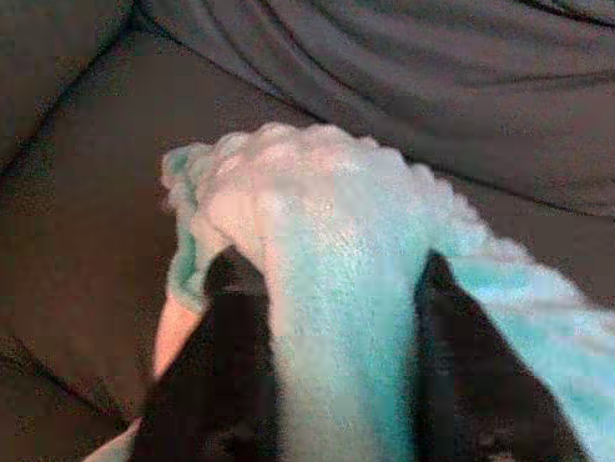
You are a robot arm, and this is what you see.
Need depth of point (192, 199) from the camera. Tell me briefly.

The distance from the camera to point (192, 199) is 12.9 cm.

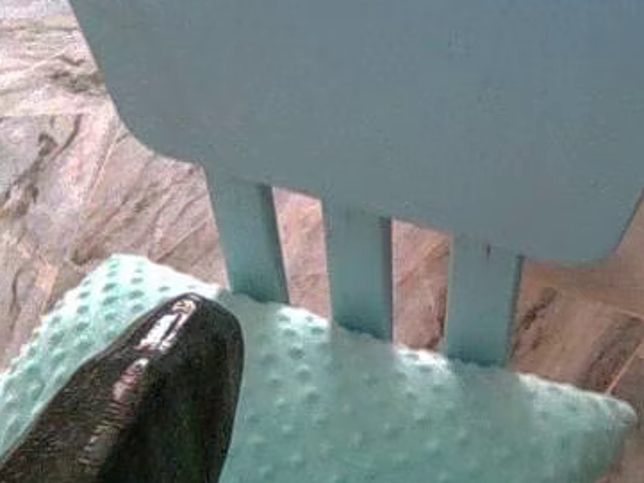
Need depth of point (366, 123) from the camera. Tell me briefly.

The distance from the camera to point (366, 123) is 38.8 cm.

